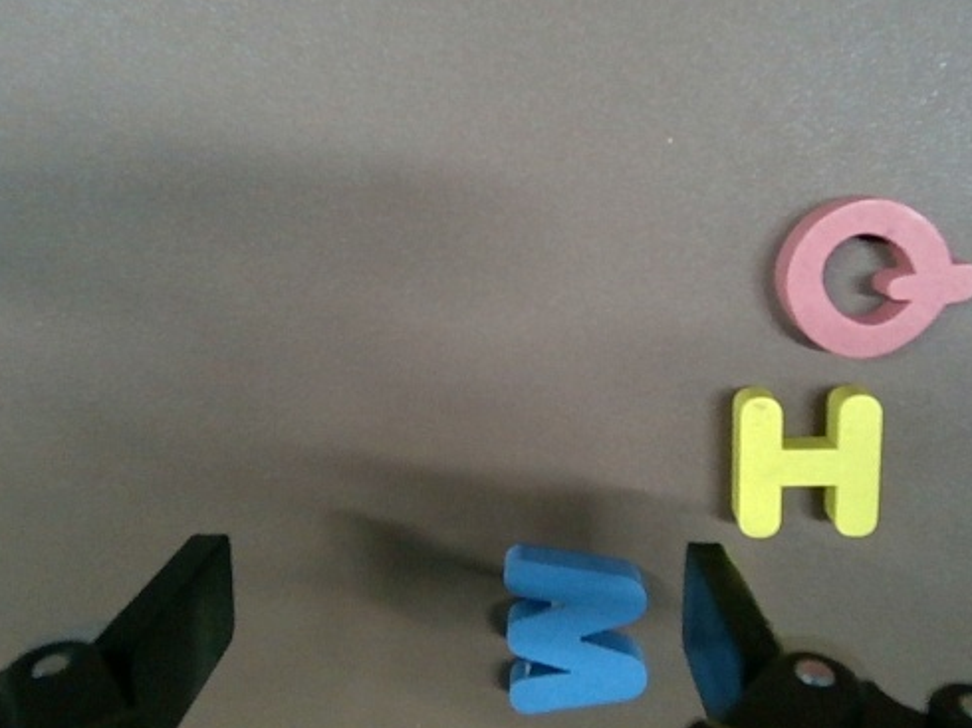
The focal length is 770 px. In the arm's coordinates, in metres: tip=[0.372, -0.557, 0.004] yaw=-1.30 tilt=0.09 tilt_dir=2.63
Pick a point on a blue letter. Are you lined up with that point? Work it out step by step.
Blue letter: at (572, 629)
Going straight down, the gripper lands at: (464, 558)
Offset right in the image ≈ 0.024 m
Offset up in the image ≈ -0.011 m
Image right, in the arm's axes = (cos(yaw), sin(yaw)) = (cos(-1.30), sin(-1.30)) = (0.267, -0.964)
Image up, in the arm's axes = (-sin(yaw), cos(yaw)) = (0.964, 0.267)
Move = offset right × image right + offset up × image up = 0.024 × (0.267, -0.964) + (-0.011) × (0.964, 0.267) = (-0.004, -0.026) m
Goal = tip + move = (0.372, -0.557) + (-0.004, -0.026) = (0.368, -0.583) m
Distance to move = √((-0.004)² + (-0.026)²) = 0.026 m
Lined up (within 0.02 m)? 0.026 ≥ 0.02, so no
